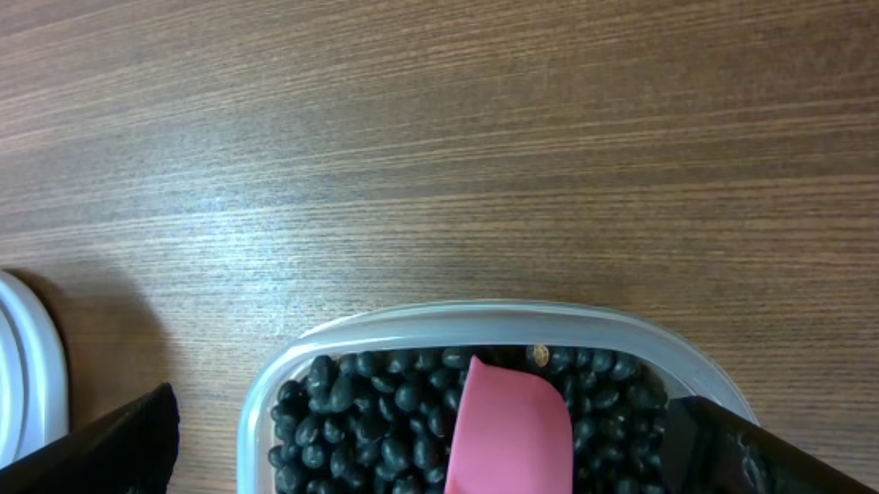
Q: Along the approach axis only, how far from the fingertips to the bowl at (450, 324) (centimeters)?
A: 6.1 centimeters
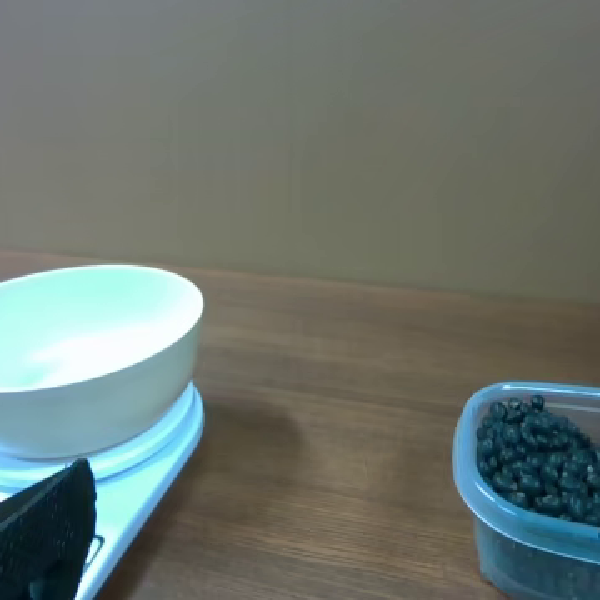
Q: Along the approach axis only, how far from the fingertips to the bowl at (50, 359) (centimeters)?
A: 26.4 centimeters
